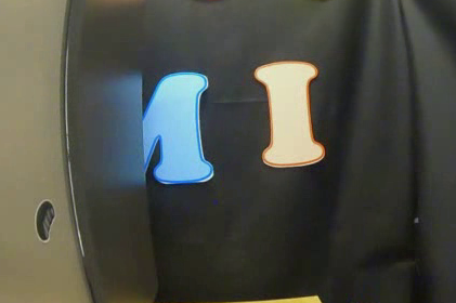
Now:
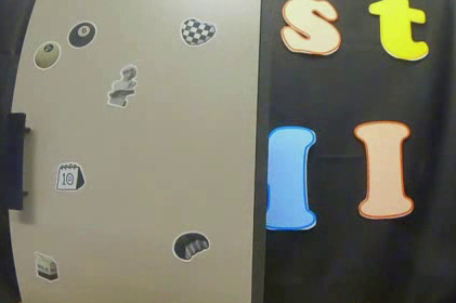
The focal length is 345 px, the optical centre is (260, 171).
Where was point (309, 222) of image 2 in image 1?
[205, 174]
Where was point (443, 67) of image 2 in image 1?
[359, 6]
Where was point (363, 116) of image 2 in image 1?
[264, 57]
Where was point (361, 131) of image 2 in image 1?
[261, 73]
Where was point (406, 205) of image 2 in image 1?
[316, 151]
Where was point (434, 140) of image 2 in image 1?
[348, 82]
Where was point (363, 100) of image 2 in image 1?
[264, 40]
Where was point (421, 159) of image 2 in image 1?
[333, 102]
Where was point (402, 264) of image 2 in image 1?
[314, 218]
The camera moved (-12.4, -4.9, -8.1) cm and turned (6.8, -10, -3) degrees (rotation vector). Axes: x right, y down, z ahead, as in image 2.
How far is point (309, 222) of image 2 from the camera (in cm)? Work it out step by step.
Same point in image 1: (205, 174)
Lens distortion: too large to triangulate
Depth ≈ 94.5 cm
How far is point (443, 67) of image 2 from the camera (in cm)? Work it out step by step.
Same point in image 1: (359, 6)
Lens distortion: too large to triangulate
Depth ≈ 95.4 cm
